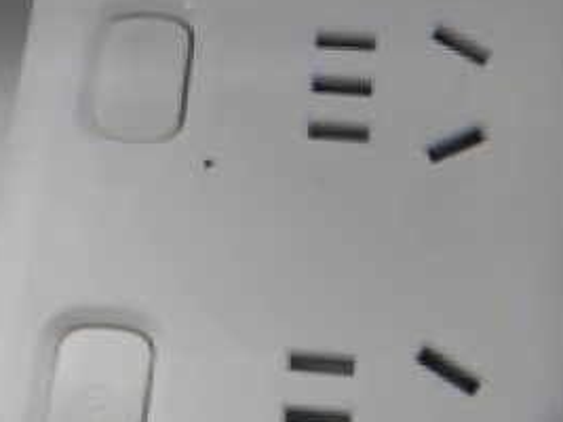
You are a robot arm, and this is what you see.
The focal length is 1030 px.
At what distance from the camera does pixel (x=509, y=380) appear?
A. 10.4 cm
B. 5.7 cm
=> A. 10.4 cm
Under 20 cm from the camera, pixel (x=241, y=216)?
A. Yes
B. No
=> A. Yes
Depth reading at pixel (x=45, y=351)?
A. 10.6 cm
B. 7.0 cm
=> A. 10.6 cm
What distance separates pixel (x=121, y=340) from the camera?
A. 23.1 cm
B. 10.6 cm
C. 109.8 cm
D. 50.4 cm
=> B. 10.6 cm
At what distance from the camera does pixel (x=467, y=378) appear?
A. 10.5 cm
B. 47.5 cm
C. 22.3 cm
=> A. 10.5 cm
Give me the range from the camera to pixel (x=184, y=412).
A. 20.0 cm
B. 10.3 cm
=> B. 10.3 cm
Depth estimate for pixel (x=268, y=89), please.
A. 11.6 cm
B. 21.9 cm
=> A. 11.6 cm
